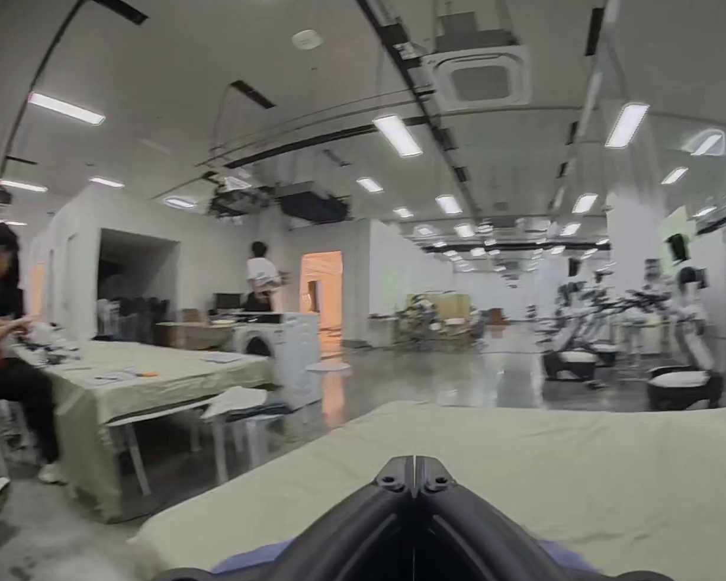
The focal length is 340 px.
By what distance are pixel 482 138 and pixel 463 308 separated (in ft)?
13.837

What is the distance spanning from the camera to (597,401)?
2584 millimetres

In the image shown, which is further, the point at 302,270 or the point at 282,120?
the point at 302,270

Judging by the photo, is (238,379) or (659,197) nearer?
(238,379)

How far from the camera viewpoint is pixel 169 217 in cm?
647.1

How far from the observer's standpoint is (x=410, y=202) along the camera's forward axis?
9207mm

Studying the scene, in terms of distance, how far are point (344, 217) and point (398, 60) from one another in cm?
508.9

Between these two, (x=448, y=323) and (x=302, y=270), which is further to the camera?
(x=302, y=270)

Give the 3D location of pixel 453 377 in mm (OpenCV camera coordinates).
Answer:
(1216, 1181, 4329)

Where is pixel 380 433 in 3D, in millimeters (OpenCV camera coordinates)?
(46, 448, 995)

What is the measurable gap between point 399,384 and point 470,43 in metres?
3.881

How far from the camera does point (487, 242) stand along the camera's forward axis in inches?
341.26

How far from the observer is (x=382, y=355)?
272.00 inches

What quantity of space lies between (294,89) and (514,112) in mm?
4632

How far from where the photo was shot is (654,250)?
4.630 metres

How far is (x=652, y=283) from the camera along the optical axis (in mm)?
4566

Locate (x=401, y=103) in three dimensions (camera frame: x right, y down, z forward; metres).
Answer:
(0.631, -3.621, 5.858)

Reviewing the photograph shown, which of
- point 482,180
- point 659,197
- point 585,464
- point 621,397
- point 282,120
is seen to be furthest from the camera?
point 482,180

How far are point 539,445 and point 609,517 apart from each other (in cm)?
40.0

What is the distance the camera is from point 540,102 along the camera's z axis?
5.649 metres

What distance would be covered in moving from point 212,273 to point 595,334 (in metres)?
7.647

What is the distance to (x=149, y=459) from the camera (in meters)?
1.574

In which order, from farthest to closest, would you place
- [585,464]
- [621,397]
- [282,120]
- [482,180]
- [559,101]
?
1. [482,180]
2. [282,120]
3. [559,101]
4. [621,397]
5. [585,464]
